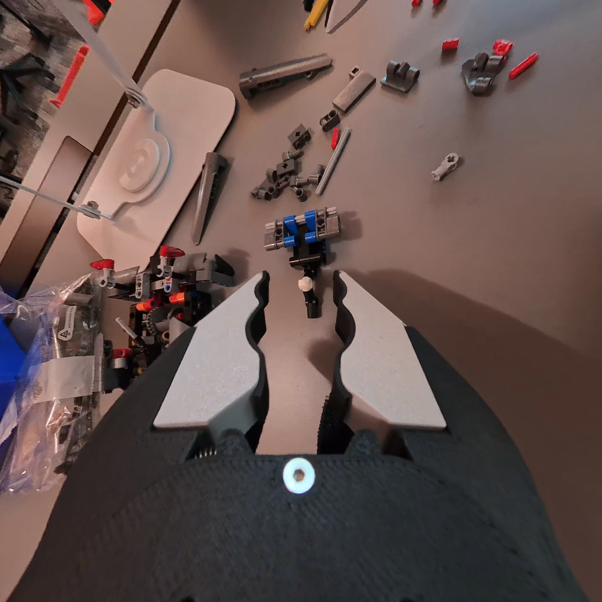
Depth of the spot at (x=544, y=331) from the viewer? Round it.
14 cm
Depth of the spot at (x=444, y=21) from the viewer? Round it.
18 cm
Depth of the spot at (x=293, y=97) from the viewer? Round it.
23 cm
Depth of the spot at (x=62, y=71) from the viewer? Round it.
226 cm
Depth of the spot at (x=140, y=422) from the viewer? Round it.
6 cm
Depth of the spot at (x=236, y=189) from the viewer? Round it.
24 cm
